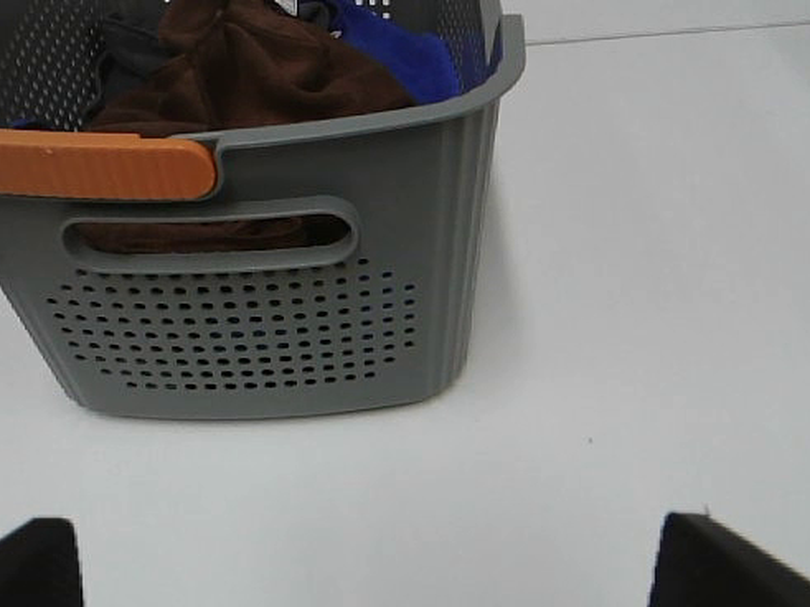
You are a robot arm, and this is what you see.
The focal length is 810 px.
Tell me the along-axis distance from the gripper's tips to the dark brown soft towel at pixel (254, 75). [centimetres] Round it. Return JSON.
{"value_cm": 35}

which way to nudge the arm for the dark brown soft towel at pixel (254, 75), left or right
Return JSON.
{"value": "left"}

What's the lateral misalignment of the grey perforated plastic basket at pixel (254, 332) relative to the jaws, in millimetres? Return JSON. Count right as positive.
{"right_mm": -49}

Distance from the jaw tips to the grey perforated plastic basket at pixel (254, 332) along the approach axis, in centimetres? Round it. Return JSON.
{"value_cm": 26}

